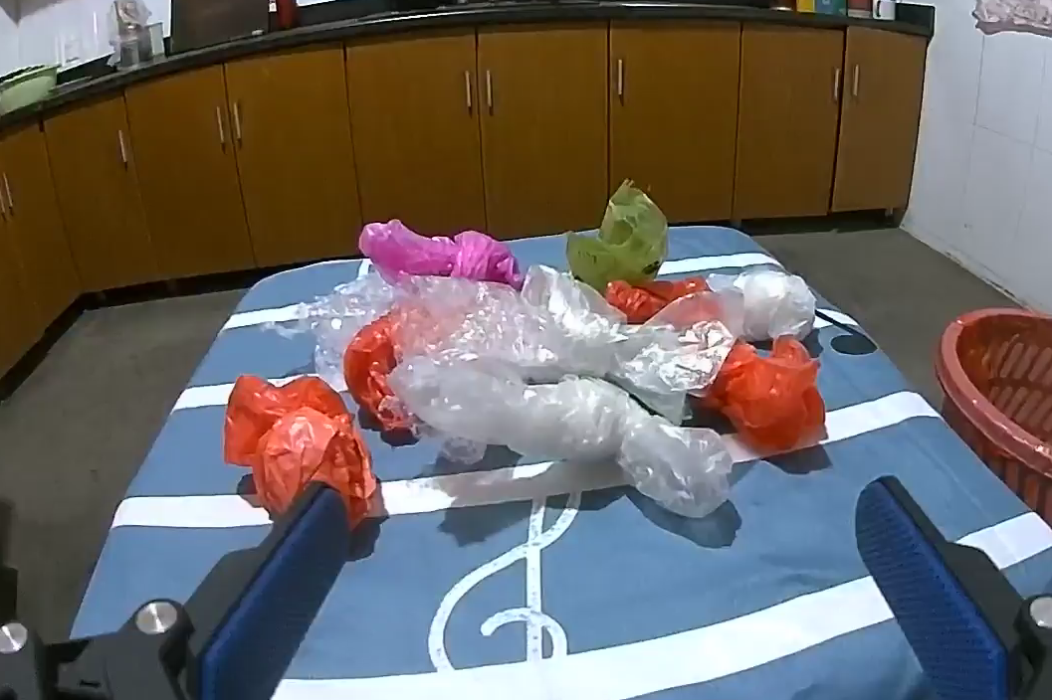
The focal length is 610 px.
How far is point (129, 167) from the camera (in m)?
1.407
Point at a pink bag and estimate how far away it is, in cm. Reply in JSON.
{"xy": [391, 246], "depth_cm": 42.6}
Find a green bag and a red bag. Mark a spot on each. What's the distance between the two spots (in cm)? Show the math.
Green bag: pixel (629, 246), depth: about 41.3 cm
Red bag: pixel (772, 403), depth: about 33.4 cm
Offset in the image plane: about 12.4 cm
Depth offset = 41.3 - 33.4 = 7.9 cm
Straight-line distance = sqrt(offset in the image plane^2 + depth offset^2) = sqrt(12.4^2 + 7.9^2) = 14.7 cm
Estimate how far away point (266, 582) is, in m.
0.076
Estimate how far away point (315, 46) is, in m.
1.432
